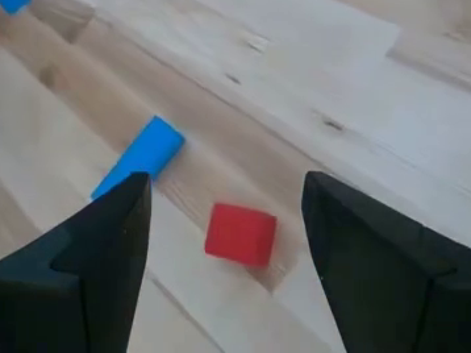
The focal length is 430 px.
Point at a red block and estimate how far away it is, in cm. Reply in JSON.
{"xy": [241, 229], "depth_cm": 25.4}
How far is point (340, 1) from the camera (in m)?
0.283
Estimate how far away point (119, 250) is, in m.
0.073
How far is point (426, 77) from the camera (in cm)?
24.5
